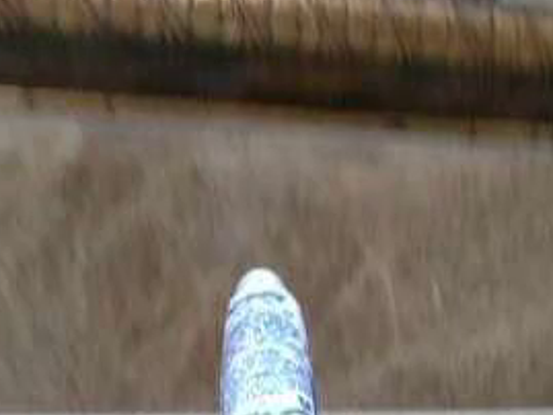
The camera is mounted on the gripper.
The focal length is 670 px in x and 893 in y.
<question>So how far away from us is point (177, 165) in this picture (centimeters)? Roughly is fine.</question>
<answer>34 cm from the camera.</answer>
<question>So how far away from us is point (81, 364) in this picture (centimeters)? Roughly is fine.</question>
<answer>34 cm from the camera.</answer>
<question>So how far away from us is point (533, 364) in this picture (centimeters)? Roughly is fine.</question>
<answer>40 cm from the camera.</answer>
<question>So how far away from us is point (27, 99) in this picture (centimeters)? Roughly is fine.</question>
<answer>32 cm from the camera.</answer>
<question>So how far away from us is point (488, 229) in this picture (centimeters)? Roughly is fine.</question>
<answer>38 cm from the camera.</answer>
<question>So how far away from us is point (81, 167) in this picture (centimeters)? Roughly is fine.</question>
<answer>33 cm from the camera.</answer>
